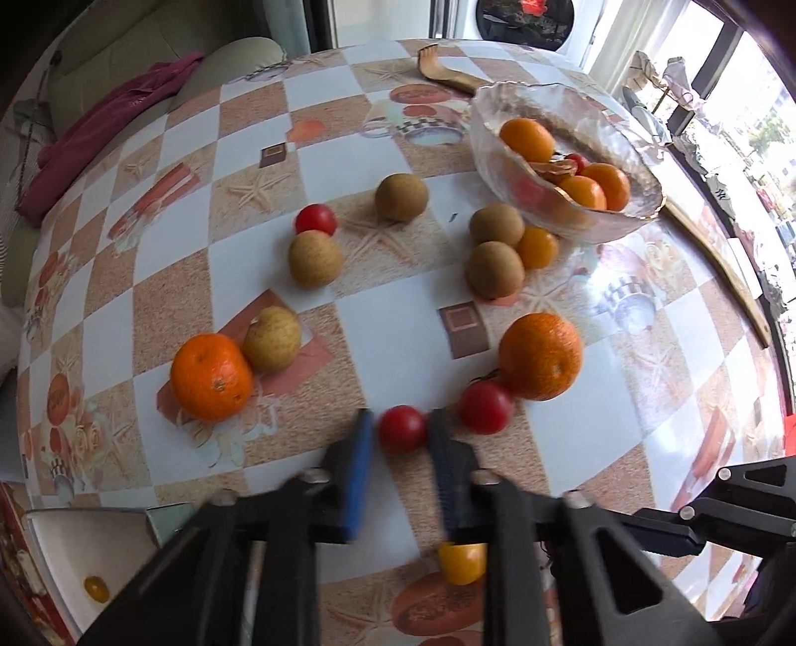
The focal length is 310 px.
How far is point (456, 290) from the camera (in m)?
0.15
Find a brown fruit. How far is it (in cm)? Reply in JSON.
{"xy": [402, 194], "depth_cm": 13.8}
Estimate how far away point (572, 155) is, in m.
0.16
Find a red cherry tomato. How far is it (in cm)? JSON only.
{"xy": [316, 216], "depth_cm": 13.7}
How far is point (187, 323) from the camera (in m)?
0.14
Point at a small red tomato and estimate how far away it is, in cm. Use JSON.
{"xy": [402, 427], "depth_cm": 11.5}
